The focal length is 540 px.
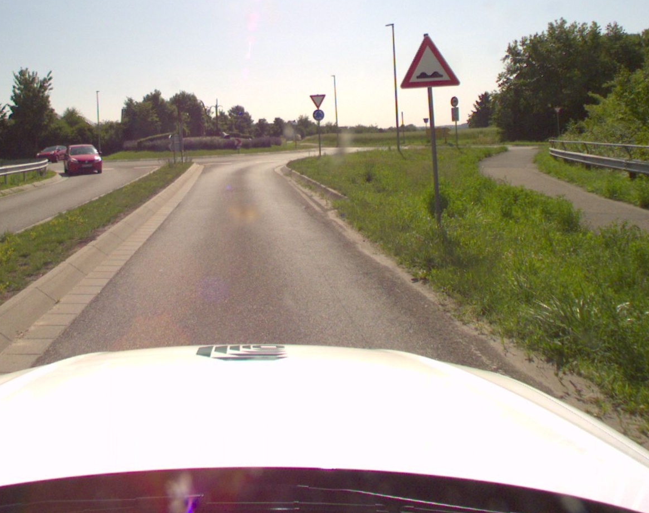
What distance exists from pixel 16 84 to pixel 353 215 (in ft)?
204

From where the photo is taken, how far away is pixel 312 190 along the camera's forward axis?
13.7 meters

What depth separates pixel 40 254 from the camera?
522 cm

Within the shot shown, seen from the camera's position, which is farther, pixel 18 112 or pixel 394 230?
pixel 18 112

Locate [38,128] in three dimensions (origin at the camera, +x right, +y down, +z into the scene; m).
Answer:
(-32.69, -13.80, 55.74)

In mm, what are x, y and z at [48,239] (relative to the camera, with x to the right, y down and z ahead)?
(-3185, -151, 5883)

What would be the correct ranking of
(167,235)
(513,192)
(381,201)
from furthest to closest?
(513,192)
(381,201)
(167,235)

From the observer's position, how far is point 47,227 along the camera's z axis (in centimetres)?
673

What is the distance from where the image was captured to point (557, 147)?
2520cm

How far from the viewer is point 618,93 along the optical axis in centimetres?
2155

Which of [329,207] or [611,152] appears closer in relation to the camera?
[329,207]

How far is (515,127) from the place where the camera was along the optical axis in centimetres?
6139

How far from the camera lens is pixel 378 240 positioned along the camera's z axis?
706 cm

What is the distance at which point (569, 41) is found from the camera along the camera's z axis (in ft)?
198

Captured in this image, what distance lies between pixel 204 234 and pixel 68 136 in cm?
6410

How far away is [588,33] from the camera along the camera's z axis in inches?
2418

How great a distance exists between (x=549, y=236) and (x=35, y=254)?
5.27m

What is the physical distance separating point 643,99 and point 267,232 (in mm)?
17027

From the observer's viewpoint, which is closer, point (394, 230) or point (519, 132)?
point (394, 230)

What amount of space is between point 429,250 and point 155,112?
7486 centimetres

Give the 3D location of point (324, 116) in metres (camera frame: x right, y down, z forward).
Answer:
(-0.08, -7.18, 27.82)

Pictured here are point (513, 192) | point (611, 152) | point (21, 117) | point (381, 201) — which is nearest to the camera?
point (381, 201)

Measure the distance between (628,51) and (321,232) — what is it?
65.2 m
